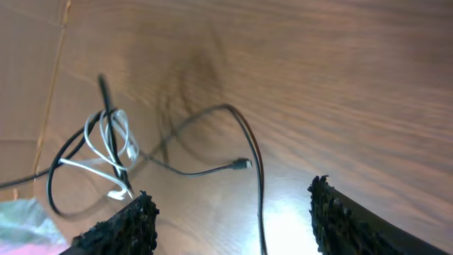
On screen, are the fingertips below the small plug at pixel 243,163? Yes.
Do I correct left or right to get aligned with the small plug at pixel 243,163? I'm going with right.
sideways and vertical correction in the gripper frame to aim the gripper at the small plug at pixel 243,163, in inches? Go 1.0 in to the right and 4.8 in down.
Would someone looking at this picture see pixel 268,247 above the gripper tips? No.
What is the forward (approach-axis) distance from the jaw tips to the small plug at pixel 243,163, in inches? The small plug at pixel 243,163 is 8.6 in ahead.
